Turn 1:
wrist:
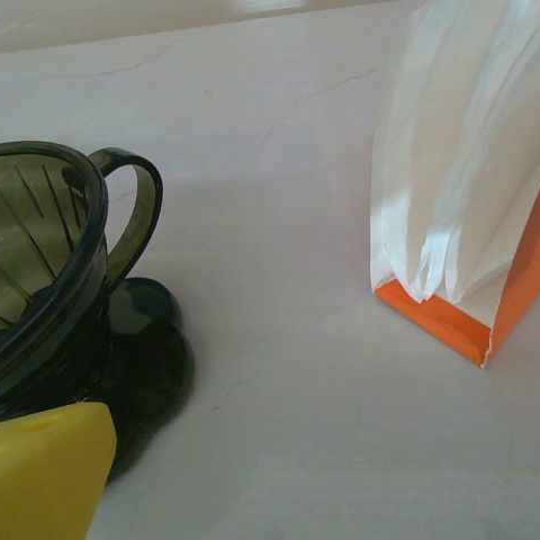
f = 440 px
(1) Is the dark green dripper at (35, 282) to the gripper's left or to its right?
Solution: Left.
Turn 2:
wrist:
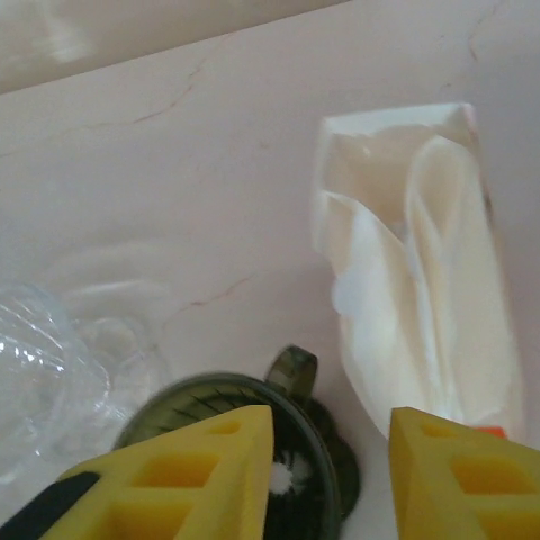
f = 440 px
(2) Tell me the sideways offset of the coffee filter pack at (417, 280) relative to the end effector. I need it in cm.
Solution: Right by 3.0 cm.
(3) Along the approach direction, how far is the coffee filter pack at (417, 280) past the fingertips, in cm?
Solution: 6.8 cm.
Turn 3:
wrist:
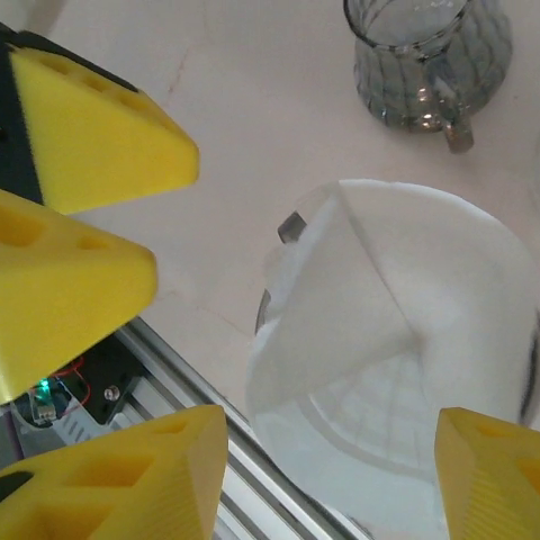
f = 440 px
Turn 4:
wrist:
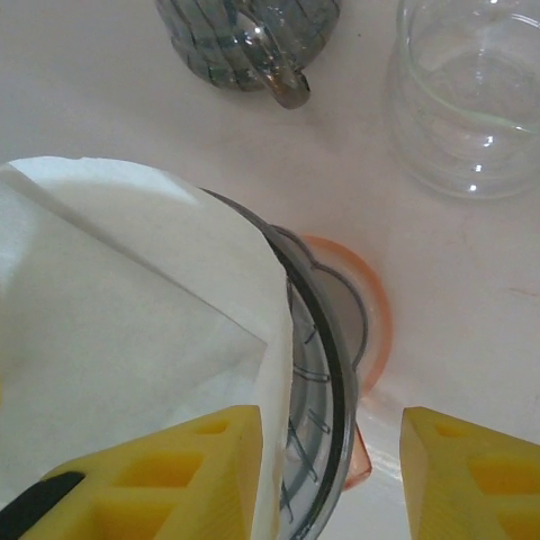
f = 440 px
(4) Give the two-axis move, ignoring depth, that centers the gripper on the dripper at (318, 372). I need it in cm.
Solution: Left by 0.3 cm; up by 0.5 cm.
